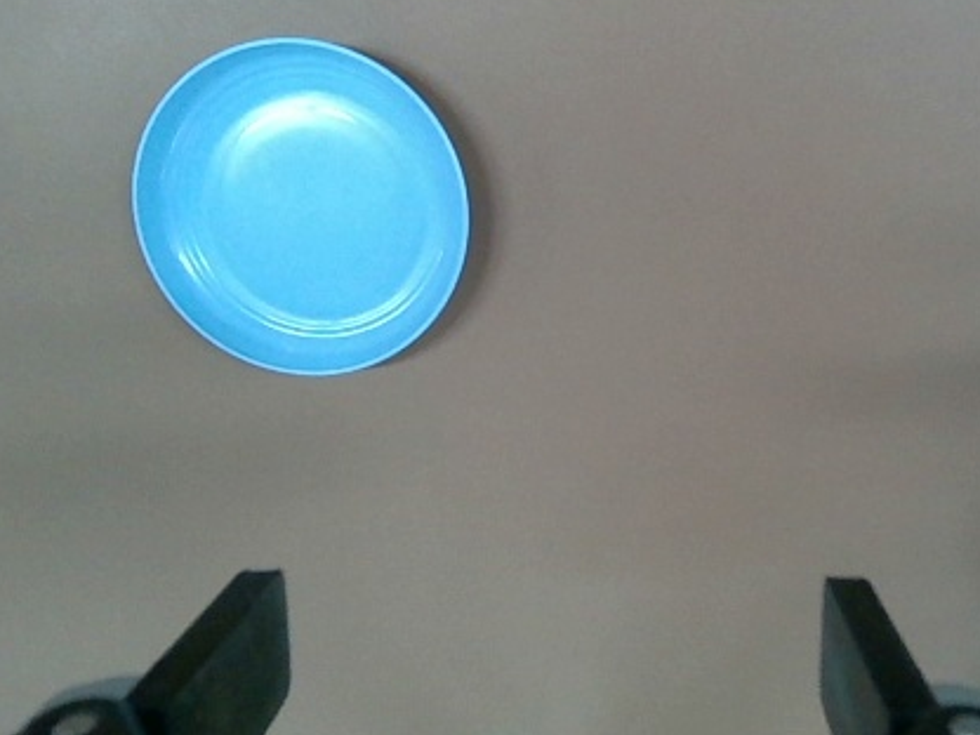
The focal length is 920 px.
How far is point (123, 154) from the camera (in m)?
0.551
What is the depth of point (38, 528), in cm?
61.0
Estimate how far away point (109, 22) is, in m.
0.533
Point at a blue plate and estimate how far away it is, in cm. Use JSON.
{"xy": [300, 182], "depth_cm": 54.6}
